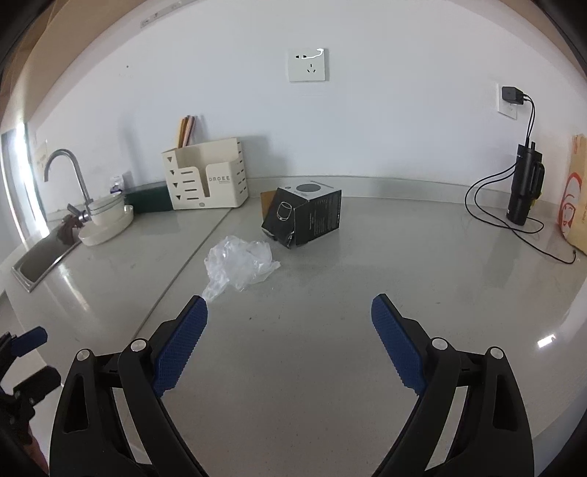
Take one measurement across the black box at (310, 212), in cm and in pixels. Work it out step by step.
Actual size ≈ 12.7 cm
Endpoints: (263, 221), (340, 207)
Size in pixels = sqrt((340 - 263)^2 + (221 - 207)^2) = 78 px
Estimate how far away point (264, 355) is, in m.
0.186
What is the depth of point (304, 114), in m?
0.424
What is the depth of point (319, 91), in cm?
39.2
